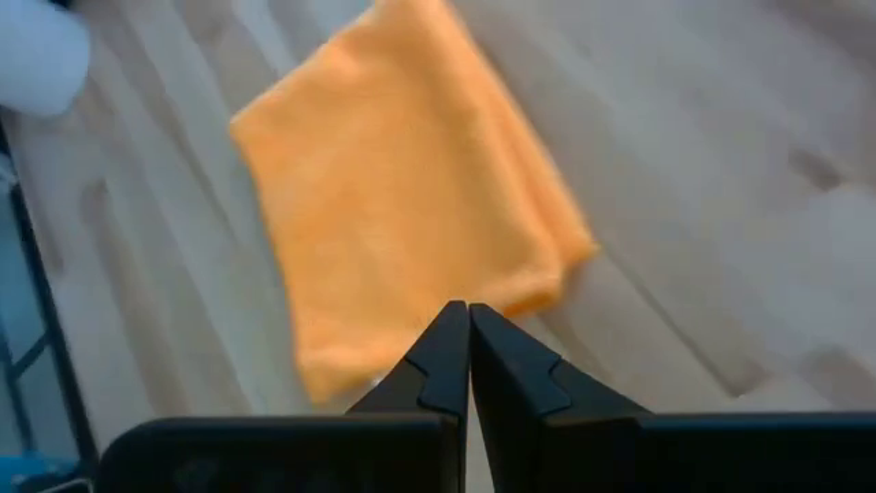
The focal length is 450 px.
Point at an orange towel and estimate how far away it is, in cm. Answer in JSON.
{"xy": [418, 206], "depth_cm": 23.3}
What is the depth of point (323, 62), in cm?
26.2
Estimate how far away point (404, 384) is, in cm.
6.6
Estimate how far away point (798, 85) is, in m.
0.18
